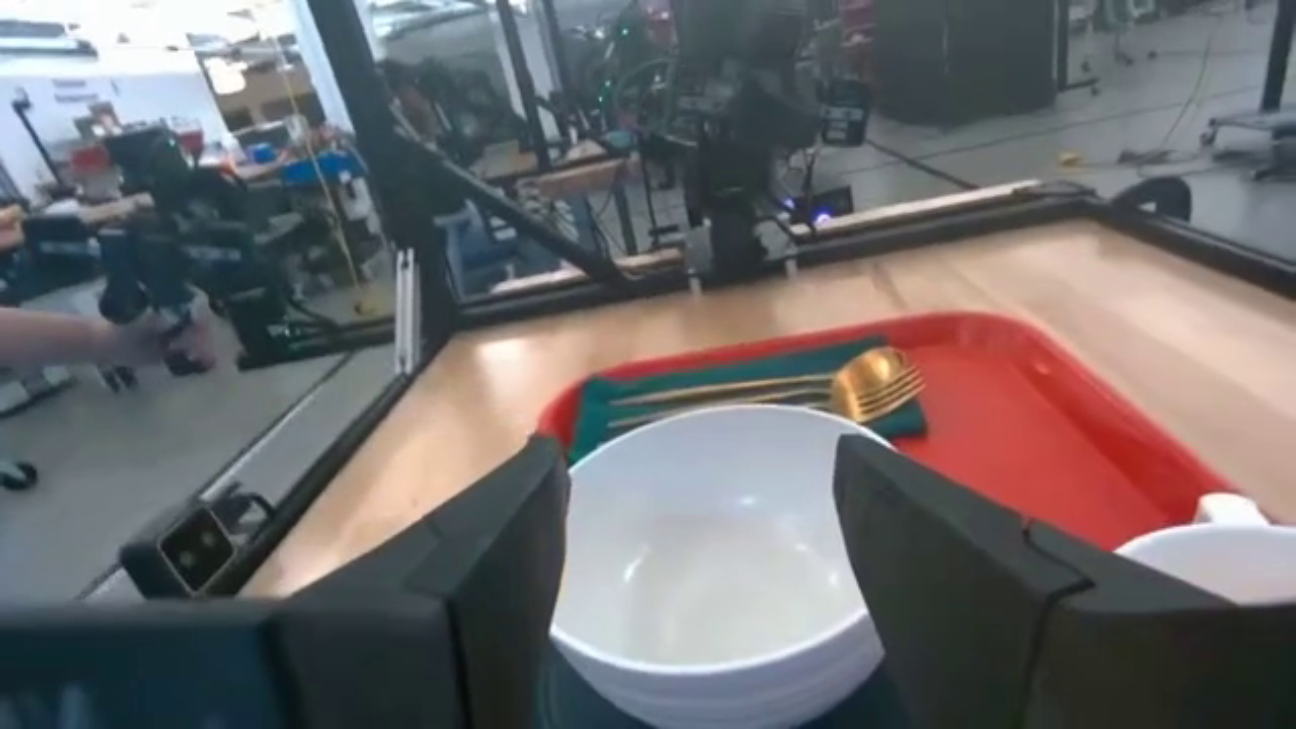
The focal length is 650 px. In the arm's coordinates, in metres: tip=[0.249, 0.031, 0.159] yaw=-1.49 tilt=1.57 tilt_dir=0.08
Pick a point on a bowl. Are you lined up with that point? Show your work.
Bowl: at (707, 547)
Going straight down, the gripper lands: below the picture
Gap right in the picture ≈ -0.011 m
Gap up in the picture ≈ 0.152 m
Picture right, in the arm's axes = (cos(yaw), sin(yaw)) = (cos(-1.49), sin(-1.49)) = (0.081, -0.997)
Picture up, in the arm's axes = (-sin(yaw), cos(yaw)) = (0.997, 0.081)
Move = gap right * picture right + gap up * picture up = -0.011 * (0.081, -0.997) + 0.152 * (0.997, 0.081) = (0.151, 0.023) m
Goal = tip + move = (0.249, 0.031) + (0.151, 0.023) = (0.400, 0.054) m
Distance to move = sqrt(0.151^2 + 0.023^2) = 0.153 m
Lined up (within 0.02 m)? 0.153 >= 0.02, so no
